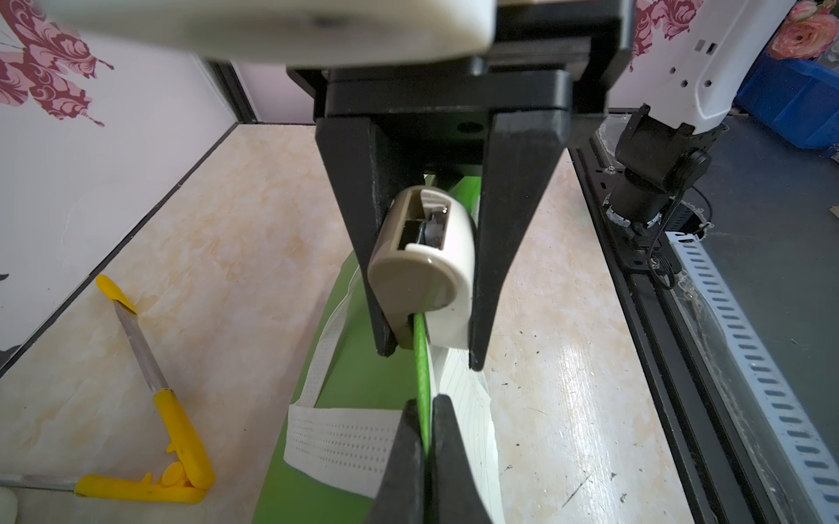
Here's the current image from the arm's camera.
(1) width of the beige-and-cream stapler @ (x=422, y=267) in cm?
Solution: 3.1
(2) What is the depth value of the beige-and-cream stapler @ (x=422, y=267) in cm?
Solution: 8.3
